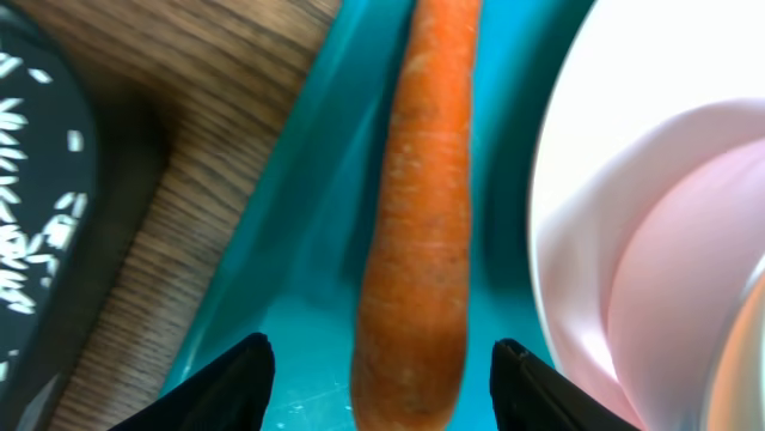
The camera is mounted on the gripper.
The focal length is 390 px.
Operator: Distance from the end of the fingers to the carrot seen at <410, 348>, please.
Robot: 1.4 cm
